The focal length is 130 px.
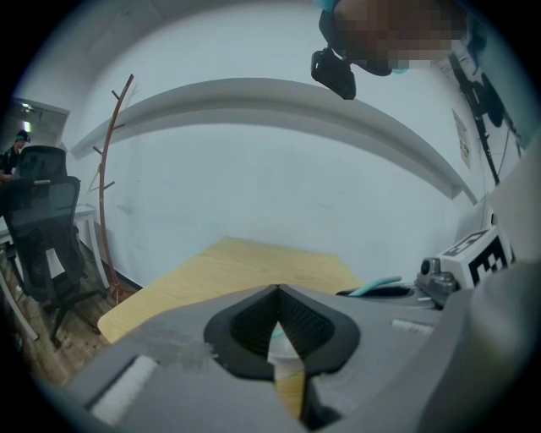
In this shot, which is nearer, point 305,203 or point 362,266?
point 305,203

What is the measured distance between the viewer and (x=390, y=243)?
628mm

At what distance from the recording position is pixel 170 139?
54.6 centimetres

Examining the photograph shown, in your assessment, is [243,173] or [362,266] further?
[362,266]

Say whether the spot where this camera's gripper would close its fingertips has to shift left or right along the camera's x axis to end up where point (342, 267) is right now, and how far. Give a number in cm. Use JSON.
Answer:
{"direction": "right", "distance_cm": 28.9}

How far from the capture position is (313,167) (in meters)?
0.569

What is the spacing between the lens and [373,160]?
0.552m

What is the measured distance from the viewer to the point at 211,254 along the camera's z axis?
0.420 metres

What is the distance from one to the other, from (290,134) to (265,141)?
12.4 cm

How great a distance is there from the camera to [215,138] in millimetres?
550

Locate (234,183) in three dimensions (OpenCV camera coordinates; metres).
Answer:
(-0.182, -0.166, 0.588)

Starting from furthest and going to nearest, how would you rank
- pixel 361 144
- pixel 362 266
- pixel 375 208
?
pixel 362 266 > pixel 375 208 > pixel 361 144

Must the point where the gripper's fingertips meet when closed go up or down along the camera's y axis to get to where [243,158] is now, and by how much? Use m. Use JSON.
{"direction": "up", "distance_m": 0.340}

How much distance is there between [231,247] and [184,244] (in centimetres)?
36.2

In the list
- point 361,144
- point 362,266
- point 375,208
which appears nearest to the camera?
point 361,144

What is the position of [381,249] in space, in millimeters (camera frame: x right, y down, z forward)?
(673, 194, 634)

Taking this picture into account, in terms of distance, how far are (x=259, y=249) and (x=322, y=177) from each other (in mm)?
449

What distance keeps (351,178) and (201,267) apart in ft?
2.428

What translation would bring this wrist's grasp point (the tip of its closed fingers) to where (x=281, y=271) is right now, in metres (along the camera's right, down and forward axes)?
(0.020, 0.120, 0.285)

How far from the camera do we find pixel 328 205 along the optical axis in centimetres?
59.8

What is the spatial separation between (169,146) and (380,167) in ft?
3.925

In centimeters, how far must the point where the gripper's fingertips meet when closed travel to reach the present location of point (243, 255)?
38.0

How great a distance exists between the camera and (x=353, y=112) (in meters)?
0.456

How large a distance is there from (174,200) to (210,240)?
30.7cm

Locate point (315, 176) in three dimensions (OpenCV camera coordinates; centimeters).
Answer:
(20.7, -20.2, 57.6)

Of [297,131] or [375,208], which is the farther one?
[375,208]

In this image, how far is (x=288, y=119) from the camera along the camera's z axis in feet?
1.740
